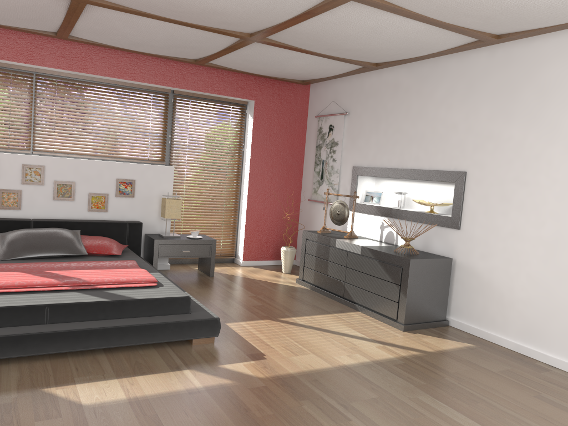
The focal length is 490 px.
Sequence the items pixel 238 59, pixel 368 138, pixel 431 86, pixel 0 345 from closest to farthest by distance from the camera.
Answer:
pixel 0 345 < pixel 431 86 < pixel 238 59 < pixel 368 138

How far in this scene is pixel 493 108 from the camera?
407 centimetres

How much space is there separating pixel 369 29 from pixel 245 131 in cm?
296

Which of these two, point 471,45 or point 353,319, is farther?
point 353,319

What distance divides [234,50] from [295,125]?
6.31 ft

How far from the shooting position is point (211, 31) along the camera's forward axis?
4143mm

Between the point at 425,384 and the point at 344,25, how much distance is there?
2.55 meters

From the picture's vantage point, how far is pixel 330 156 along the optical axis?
19.9 ft

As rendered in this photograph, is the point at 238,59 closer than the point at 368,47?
No

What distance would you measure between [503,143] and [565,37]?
2.83 feet

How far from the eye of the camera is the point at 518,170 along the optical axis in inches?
152

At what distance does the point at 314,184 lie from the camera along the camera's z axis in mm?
6336

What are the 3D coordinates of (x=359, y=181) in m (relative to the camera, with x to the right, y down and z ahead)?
(0.86, -0.36, 5.60)

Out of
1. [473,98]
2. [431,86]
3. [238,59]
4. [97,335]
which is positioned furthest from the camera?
[238,59]

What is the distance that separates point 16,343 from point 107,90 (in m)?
3.40

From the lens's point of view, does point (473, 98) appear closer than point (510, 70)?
No

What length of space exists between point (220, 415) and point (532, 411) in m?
1.77

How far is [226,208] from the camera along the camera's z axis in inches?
250

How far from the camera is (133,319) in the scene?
3257 millimetres

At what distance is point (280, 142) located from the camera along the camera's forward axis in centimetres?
641

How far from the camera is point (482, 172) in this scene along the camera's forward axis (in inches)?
163

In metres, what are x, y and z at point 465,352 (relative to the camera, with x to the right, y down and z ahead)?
(1.36, 1.05, 3.70)

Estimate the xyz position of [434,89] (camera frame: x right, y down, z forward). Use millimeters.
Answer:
(1417, -1171, 4646)
